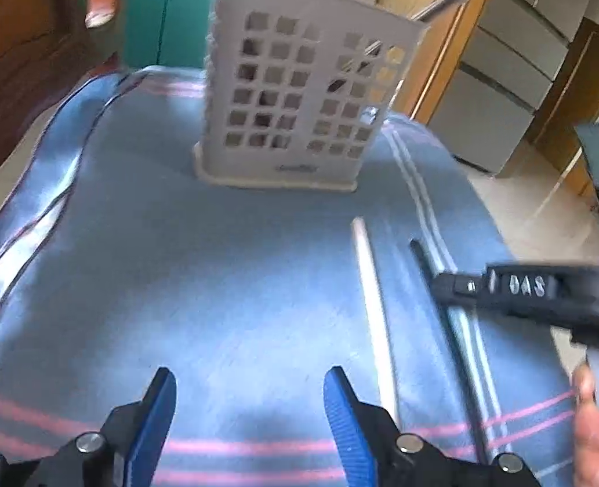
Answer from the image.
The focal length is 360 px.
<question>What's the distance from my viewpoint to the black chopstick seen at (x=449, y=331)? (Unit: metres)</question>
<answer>0.225</answer>
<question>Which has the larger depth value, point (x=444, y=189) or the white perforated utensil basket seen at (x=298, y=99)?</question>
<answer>point (x=444, y=189)</answer>
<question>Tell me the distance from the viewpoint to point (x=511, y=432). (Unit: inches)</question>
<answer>7.0</answer>
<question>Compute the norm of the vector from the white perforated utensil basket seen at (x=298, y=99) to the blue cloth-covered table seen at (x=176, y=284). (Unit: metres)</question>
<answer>0.149</answer>
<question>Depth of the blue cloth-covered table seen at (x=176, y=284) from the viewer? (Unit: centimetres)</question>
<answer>18.7</answer>
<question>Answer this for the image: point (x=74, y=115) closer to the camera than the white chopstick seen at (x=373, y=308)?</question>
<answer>no</answer>
